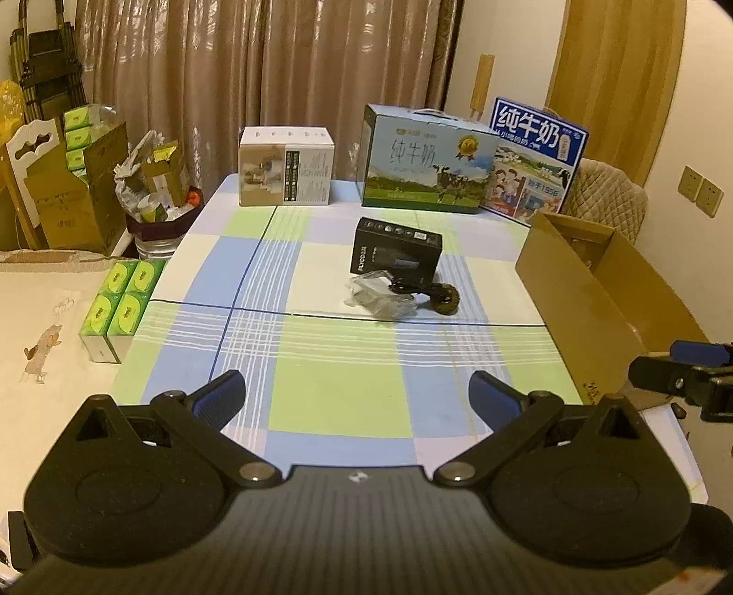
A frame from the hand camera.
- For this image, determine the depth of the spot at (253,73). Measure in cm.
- Approx. 122.4 cm.
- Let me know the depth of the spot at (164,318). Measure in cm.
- Approx. 40.8 cm.
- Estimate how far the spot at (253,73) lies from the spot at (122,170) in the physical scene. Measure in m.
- Approx. 0.723 m.
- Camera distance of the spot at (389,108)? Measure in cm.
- Approx. 64.8 cm.
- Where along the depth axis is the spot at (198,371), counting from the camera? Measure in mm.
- Approx. 356 mm.
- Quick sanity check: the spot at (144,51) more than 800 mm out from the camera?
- Yes.
